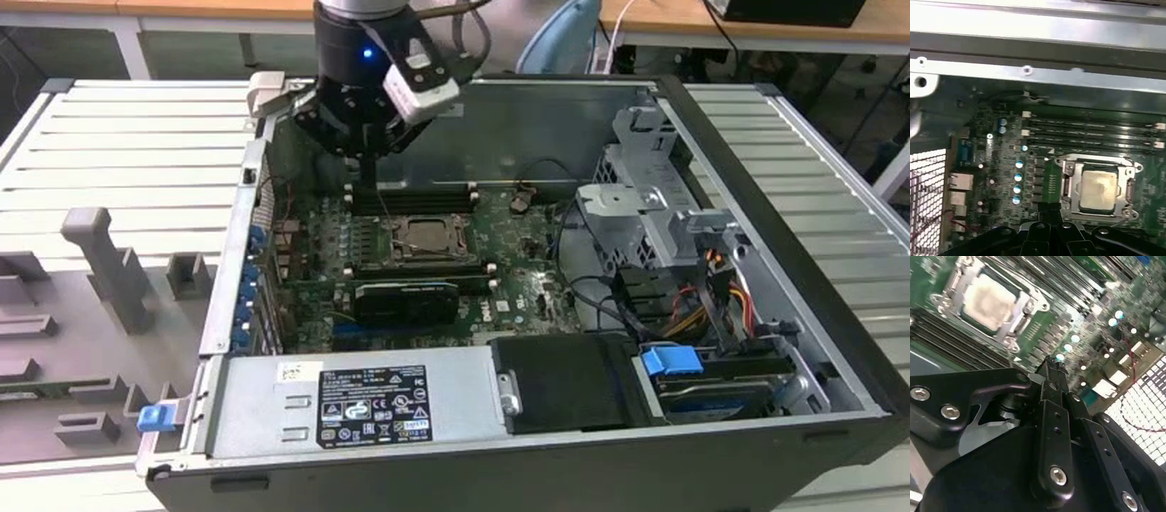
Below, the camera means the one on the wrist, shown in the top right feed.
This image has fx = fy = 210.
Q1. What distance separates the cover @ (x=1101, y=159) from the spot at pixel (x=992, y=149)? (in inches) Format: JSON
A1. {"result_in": 5}

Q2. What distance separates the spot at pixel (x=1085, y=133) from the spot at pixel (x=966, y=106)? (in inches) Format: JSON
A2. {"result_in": 5}

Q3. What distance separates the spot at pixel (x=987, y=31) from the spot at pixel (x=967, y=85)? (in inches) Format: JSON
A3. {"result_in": 6}

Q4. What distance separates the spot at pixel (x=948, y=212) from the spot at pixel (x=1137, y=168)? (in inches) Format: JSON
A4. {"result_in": 8}

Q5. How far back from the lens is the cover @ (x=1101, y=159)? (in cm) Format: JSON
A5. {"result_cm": 24}

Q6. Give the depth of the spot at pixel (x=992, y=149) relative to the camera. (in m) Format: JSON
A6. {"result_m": 0.25}

